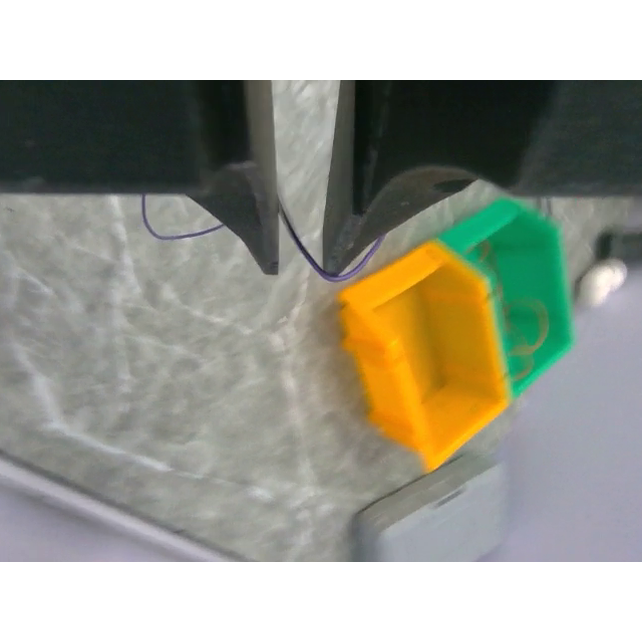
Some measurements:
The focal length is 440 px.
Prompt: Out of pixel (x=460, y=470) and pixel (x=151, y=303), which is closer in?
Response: pixel (x=151, y=303)

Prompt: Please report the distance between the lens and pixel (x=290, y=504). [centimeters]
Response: 41.9 cm

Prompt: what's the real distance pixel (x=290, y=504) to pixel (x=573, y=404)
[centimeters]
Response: 40.6 cm

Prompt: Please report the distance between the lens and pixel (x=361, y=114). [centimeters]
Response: 7.2 cm

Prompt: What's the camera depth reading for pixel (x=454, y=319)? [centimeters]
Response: 44.5 cm

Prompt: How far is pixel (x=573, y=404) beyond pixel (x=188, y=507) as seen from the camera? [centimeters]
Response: 23.5 cm

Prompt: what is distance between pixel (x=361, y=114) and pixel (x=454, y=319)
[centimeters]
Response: 39.5 cm

